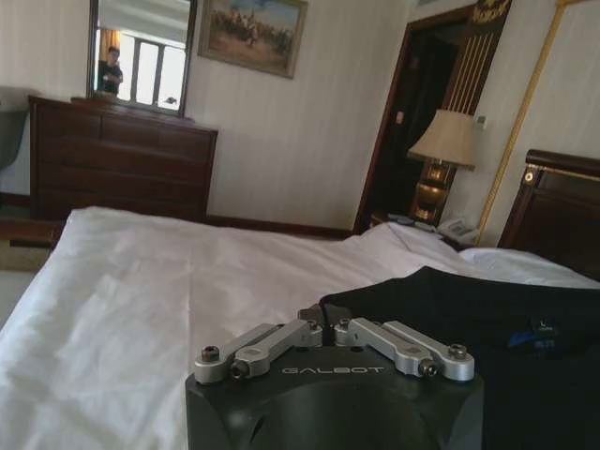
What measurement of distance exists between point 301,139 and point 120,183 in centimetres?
156.7

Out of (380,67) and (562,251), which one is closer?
(562,251)

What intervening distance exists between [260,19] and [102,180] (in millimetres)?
1725

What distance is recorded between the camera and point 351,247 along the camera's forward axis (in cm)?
161.6

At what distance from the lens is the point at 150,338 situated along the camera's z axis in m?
0.69

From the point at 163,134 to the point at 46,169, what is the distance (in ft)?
2.52

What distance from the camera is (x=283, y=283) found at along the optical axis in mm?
1053

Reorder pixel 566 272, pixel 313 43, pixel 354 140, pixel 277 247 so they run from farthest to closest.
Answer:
1. pixel 354 140
2. pixel 313 43
3. pixel 566 272
4. pixel 277 247

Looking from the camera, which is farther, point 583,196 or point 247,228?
point 247,228

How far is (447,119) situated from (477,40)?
688 millimetres

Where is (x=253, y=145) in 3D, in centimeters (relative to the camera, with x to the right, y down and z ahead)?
(-41.8, -74.2, 322.5)

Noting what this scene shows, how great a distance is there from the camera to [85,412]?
1.736ft

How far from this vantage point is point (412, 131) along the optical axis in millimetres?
3408

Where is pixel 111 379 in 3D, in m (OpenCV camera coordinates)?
(-0.309, 0.241, 0.595)

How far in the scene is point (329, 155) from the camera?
3479 mm

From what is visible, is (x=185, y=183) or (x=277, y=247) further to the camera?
(x=185, y=183)

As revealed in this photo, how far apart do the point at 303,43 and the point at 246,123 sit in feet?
2.67

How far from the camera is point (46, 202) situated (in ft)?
7.99

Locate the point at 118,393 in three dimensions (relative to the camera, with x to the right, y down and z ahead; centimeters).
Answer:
(-28.5, 25.3, 57.1)

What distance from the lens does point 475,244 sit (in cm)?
216.3

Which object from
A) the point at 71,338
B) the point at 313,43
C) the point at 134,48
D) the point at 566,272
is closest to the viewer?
the point at 71,338

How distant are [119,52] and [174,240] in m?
2.17

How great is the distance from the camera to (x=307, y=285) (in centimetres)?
107.9
